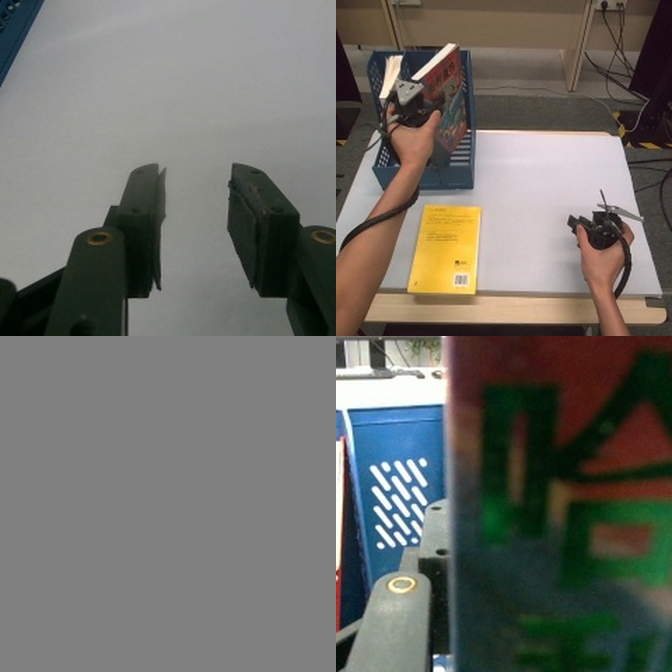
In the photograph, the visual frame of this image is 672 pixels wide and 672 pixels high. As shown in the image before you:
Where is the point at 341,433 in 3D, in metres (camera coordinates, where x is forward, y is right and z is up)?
(0.264, -0.126, 0.055)

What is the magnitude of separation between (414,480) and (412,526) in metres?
0.047

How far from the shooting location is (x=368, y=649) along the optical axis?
0.061 meters

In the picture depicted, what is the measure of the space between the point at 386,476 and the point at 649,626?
0.892 ft

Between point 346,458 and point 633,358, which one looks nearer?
point 633,358

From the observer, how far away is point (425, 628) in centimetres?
6.7

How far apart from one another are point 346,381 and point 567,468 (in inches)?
62.83

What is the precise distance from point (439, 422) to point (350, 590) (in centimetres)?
18.2

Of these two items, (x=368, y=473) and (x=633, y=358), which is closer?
(x=633, y=358)

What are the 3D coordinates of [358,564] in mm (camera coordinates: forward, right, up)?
(317, -135, -56)

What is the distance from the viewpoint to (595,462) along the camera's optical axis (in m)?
0.047

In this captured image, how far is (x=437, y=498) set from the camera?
1.070 ft

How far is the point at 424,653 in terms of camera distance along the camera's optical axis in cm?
6.1

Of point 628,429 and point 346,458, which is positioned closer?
point 628,429

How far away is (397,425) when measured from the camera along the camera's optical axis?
0.926ft

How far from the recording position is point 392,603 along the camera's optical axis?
0.245ft

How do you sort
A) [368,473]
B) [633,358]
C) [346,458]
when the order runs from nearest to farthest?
[633,358] < [346,458] < [368,473]

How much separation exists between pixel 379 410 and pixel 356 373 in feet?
5.037

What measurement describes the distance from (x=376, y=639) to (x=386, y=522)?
0.266m

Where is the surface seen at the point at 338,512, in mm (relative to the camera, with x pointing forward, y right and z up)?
(159, -77, -4)

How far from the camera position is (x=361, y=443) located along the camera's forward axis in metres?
0.275

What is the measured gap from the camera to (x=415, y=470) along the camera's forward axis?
305 millimetres

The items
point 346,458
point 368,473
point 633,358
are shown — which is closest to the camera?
point 633,358
